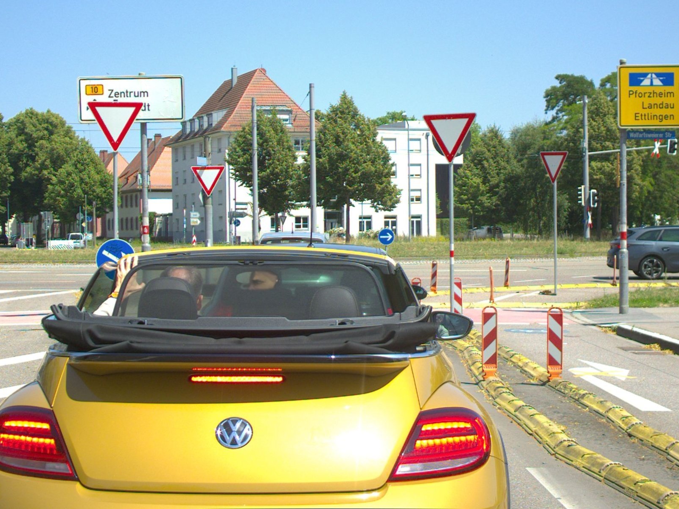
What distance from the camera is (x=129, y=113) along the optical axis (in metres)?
21.3

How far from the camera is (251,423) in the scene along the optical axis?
4448 millimetres

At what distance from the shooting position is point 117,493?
4.34 metres

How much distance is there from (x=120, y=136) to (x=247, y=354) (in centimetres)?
1693

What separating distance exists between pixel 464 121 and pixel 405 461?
17320 mm

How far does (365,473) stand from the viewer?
4417mm

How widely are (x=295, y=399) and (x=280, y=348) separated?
0.34 meters

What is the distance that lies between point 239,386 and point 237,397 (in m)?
0.06

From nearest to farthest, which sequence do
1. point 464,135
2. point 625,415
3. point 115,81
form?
point 625,415 → point 464,135 → point 115,81

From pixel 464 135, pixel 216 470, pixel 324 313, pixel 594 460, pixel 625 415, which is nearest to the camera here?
pixel 216 470

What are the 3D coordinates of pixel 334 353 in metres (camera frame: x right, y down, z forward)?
(-0.02, 0.33, 4.82)

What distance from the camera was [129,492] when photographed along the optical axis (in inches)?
171

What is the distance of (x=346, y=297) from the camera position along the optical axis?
571cm

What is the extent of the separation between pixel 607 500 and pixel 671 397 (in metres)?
5.52

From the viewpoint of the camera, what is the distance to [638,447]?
10.4m

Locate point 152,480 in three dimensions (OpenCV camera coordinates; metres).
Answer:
(-0.56, 0.67, 4.33)

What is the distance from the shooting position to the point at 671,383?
15.0m

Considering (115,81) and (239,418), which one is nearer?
(239,418)

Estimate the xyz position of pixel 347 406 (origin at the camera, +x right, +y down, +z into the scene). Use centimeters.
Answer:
(2, 47, 454)

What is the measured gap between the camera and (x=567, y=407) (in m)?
12.8

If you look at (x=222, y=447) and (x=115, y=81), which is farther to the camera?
(x=115, y=81)

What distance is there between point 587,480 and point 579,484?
123 mm
